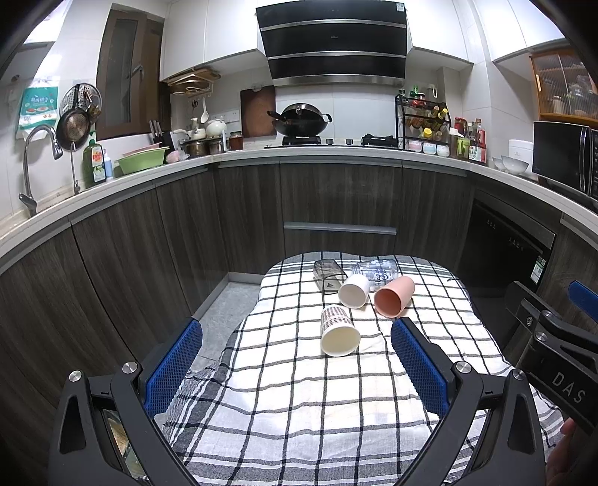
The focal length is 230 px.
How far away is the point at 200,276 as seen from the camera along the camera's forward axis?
3.693ft

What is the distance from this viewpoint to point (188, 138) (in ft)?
4.677

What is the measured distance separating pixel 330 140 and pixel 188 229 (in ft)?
2.707

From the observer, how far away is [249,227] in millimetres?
1254

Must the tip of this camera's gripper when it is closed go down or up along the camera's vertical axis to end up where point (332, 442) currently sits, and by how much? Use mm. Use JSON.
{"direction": "down", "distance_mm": 236}

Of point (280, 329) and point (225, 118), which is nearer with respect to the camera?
point (280, 329)

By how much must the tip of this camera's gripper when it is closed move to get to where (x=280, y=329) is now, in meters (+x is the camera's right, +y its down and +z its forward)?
(-0.034, 0.125, 0.336)

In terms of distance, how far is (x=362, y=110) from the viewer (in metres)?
1.290

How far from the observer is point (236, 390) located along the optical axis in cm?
32.9

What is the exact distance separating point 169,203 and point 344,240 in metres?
0.861

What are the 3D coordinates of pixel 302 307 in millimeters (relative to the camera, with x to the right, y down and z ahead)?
(14, 125, 533)

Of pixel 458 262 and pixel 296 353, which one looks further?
pixel 458 262

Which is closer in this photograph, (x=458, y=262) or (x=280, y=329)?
(x=280, y=329)

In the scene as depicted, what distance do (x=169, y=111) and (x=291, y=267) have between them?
5.475ft

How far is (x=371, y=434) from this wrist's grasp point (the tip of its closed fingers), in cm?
28.5

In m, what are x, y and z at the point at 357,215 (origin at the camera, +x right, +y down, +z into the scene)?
(0.301, -0.193, 1.094)

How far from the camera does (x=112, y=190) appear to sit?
52.9 cm

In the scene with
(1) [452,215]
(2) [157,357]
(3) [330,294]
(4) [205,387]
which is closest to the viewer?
(2) [157,357]

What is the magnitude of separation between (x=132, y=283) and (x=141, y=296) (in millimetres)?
68

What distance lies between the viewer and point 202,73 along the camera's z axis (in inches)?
42.64

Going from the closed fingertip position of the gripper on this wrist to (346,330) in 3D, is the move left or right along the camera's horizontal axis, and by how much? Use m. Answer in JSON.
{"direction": "right", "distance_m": 0.087}

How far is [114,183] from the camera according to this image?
532 millimetres

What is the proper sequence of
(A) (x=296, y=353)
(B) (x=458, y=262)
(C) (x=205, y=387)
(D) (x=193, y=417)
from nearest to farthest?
(D) (x=193, y=417) < (C) (x=205, y=387) < (A) (x=296, y=353) < (B) (x=458, y=262)

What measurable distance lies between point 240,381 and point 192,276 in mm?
828

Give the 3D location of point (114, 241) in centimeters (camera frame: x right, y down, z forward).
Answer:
(-59.9, -4.3, 58.2)

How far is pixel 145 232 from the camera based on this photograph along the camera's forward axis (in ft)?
2.378

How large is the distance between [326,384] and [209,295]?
1.035 metres
